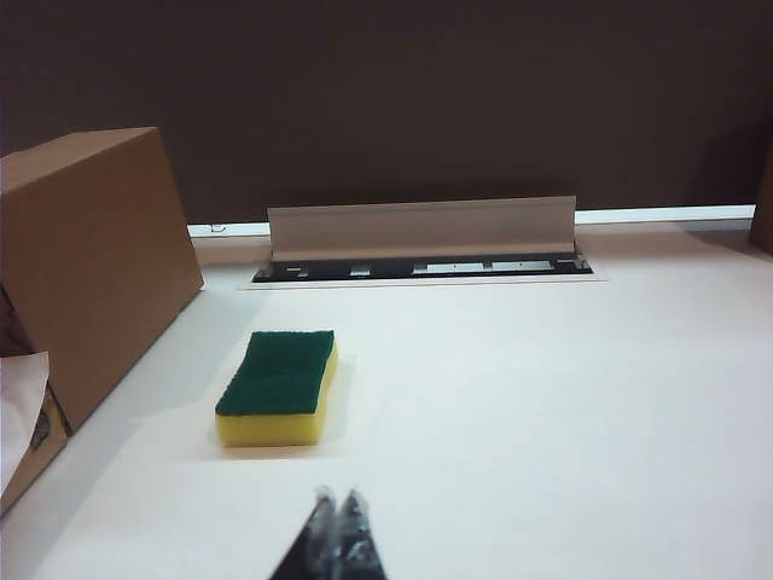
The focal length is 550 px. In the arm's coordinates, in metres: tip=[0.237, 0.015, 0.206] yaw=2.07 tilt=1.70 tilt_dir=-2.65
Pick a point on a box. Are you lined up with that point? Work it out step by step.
Box: pixel (100, 268)
Where the gripper would land if lowered straight down: below the image
Gap right in the image ≈ -0.232 m
Gap up in the image ≈ 0.324 m
Image right, in the arm's axes = (cos(yaw), sin(yaw)) = (cos(2.07), sin(2.07)) = (-0.479, 0.878)
Image up, in the arm's axes = (-sin(yaw), cos(yaw)) = (-0.878, -0.479)
Move = gap right * image right + gap up * image up = -0.232 * (-0.479, 0.878) + 0.324 * (-0.878, -0.479) = (-0.173, -0.359) m
Goal = tip + move = (0.237, 0.015) + (-0.173, -0.359) = (0.064, -0.344) m
Distance to move = sqrt((-0.173)^2 + (-0.359)^2) = 0.399 m
Lined up (within 0.02 m)? 0.399 >= 0.02, so no
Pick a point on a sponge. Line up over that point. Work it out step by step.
Sponge: pixel (272, 404)
Where the gripper would land if lowered straight down: below the image
Gap right in the image ≈ -0.088 m
Gap up in the image ≈ 0.236 m
Image right, in the arm's axes = (cos(yaw), sin(yaw)) = (cos(2.07), sin(2.07)) = (-0.479, 0.878)
Image up, in the arm's axes = (-sin(yaw), cos(yaw)) = (-0.878, -0.479)
Move = gap right * image right + gap up * image up = -0.088 * (-0.479, 0.878) + 0.236 * (-0.878, -0.479) = (-0.165, -0.190) m
Goal = tip + move = (0.237, 0.015) + (-0.165, -0.190) = (0.072, -0.175) m
Distance to move = sqrt((-0.165)^2 + (-0.190)^2) = 0.252 m
Lined up to begin with (within 0.02 m)? 0.252 >= 0.02, so no
